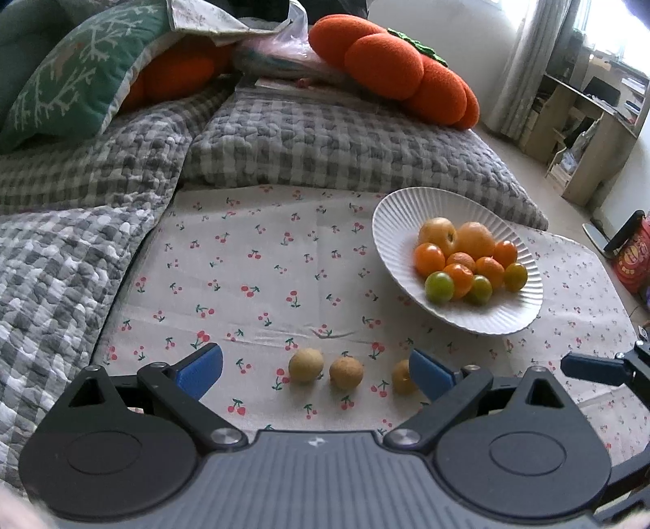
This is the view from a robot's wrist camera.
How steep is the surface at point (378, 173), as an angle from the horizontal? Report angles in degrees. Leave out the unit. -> 56
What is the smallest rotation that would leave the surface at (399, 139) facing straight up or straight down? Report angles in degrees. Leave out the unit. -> 8
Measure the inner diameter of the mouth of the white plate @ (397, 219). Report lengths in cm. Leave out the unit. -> 20.1
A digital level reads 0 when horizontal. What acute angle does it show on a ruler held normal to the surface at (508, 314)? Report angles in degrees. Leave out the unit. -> 59
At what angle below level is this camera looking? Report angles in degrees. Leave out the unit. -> 49
